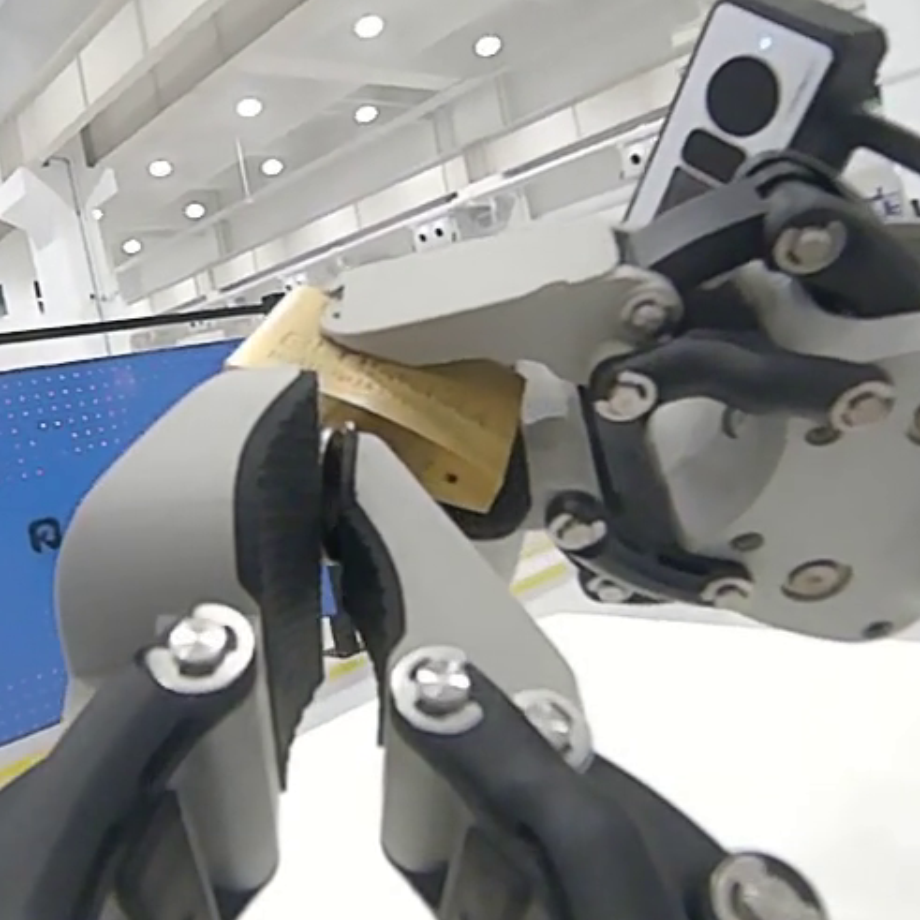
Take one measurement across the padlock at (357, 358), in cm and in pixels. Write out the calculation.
True size ≈ 4.6 cm
Endpoints: (275, 305), (510, 459)
Size in pixels = √((510 - 275)² + (459 - 305)²) = 281 px
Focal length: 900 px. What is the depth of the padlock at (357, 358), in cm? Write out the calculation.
Distance from the camera = focal length × true size / size in pixels = 900 × 4.6 / 281 = 14.7 cm
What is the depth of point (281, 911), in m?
0.427
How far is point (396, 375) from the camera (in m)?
0.140
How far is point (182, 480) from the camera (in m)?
0.103
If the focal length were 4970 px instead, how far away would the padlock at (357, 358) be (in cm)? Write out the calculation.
Distance from the camera = focal length × true size / size in pixels = 4970 × 4.6 / 281 = 81.4 cm
